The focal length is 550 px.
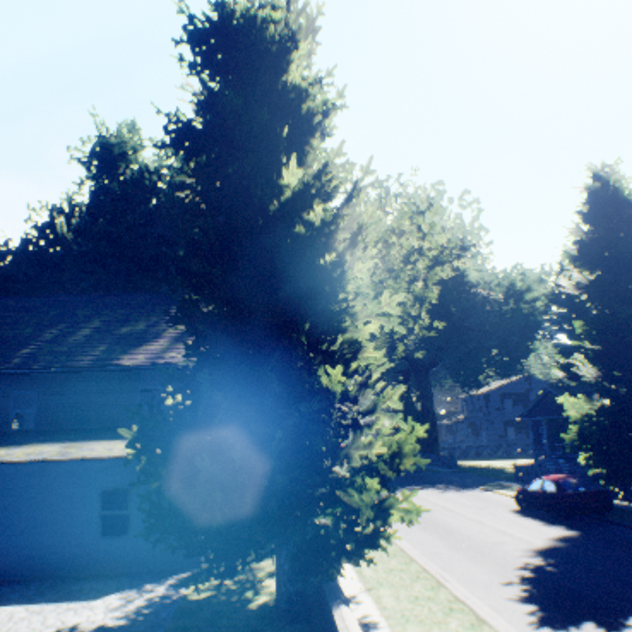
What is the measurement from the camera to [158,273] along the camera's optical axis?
33.8 metres

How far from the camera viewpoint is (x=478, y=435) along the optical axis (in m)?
74.6

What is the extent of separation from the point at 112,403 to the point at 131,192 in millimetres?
20900

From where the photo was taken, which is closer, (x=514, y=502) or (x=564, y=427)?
(x=514, y=502)

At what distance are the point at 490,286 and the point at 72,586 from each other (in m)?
47.8

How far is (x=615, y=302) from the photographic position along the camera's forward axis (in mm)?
24227

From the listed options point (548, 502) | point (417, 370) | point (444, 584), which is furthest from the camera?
point (417, 370)

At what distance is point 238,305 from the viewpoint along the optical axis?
41.0 feet

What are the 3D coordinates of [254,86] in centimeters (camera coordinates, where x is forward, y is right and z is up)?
(1439, -162, 592)

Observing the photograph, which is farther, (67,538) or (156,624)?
(67,538)

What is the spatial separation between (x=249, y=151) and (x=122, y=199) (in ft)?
90.5

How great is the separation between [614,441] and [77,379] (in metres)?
23.0

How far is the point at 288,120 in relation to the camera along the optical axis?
571 inches

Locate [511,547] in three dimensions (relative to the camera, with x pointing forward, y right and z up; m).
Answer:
(17.65, 6.32, -7.52)

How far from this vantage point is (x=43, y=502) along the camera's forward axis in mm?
16360

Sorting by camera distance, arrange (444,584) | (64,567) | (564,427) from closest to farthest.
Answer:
(444,584), (64,567), (564,427)

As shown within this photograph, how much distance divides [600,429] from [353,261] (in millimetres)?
16425

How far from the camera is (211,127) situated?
14288mm

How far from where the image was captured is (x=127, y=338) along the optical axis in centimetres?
2402

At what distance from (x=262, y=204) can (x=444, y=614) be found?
9.47 metres

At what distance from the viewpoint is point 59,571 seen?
15978mm

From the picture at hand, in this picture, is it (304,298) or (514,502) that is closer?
(304,298)

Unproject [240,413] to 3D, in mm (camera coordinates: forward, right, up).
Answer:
(11801, -1654, -2124)
